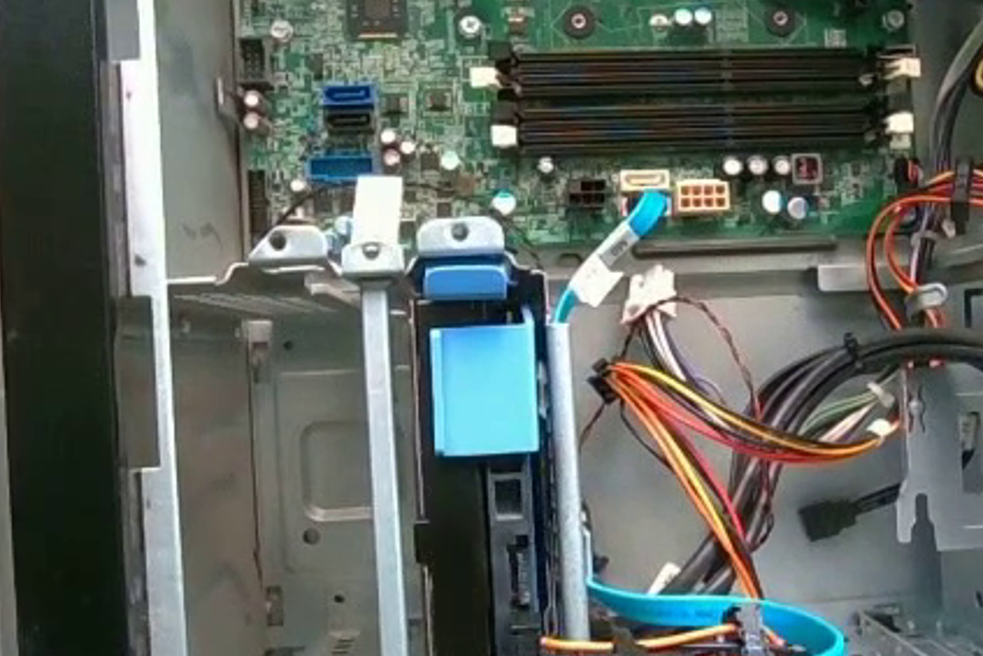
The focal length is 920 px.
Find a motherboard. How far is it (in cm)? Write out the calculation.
Location: (503, 1)
Edge pixels: (240, 10), (907, 10)
Apparent span = 907 − 240 = 667 px
True span ≈ 24.4 cm
Distance = focal length × true span / apparent span = 920 × 24.4 / 667 = 33.7 cm
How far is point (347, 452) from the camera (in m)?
0.337
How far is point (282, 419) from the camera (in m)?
0.335
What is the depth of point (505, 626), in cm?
19.2
